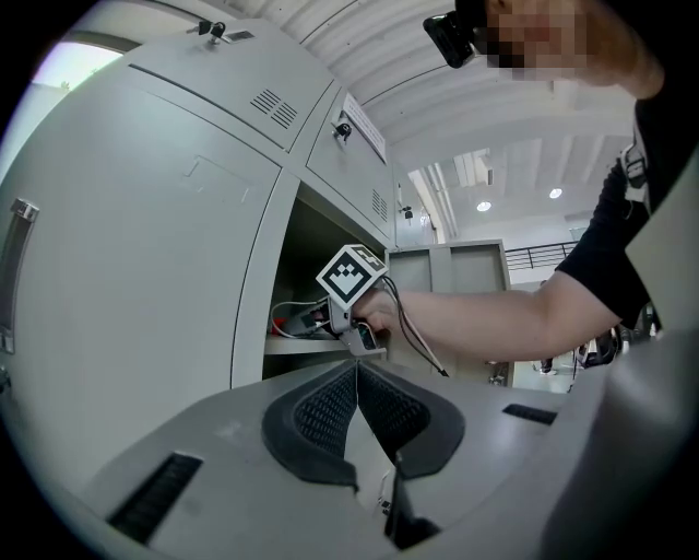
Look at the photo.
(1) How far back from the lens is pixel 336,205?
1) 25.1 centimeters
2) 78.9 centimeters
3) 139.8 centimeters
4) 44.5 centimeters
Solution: 1
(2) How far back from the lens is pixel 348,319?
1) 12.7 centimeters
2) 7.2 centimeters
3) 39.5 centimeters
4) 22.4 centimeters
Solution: 4
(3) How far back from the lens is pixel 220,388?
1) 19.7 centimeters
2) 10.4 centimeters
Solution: 2
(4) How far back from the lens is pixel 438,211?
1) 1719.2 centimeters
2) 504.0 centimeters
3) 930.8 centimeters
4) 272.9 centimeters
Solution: 2
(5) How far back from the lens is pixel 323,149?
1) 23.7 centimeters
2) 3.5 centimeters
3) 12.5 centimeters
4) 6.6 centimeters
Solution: 1
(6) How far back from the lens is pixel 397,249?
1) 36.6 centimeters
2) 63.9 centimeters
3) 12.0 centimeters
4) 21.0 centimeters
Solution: 1
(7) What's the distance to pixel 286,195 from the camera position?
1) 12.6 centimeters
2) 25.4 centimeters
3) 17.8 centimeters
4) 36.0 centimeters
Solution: 3
